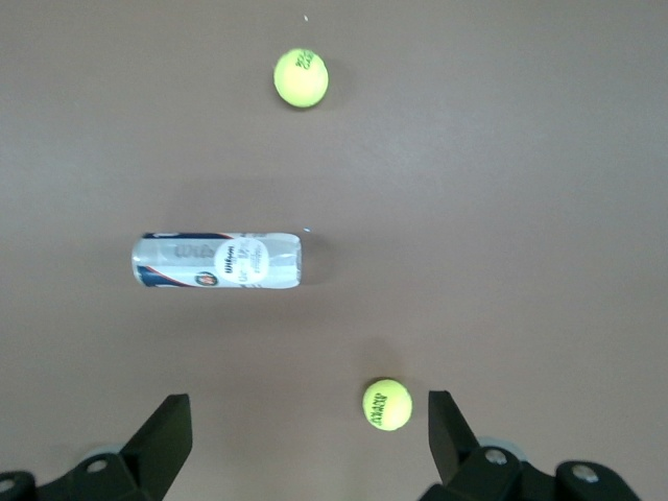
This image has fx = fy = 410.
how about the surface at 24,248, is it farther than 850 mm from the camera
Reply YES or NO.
NO.

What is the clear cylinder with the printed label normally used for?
Holding tennis balls

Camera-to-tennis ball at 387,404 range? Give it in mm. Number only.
553

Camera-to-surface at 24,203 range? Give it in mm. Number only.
581

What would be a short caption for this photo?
Tennis balls and a clear can

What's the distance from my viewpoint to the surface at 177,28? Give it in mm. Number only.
540

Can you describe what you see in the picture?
Two yellow-green tennis balls and a clear plastic can with a printed label lie on a plain grey-brown surface, with my black gripper fingers at the bottom edge.

